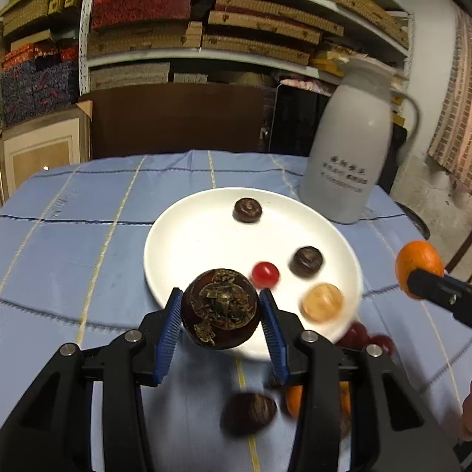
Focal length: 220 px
### What gripper opening do I need for the dark fruit? A rough figure will do.
40 mm

### I need to know which is nearer the camera, the dark fruit or the white plate.
the dark fruit

### What is the distance between the white plate @ (187, 254) and the dark fruit @ (220, 312), measured point to point? A rough figure will do.
174 mm

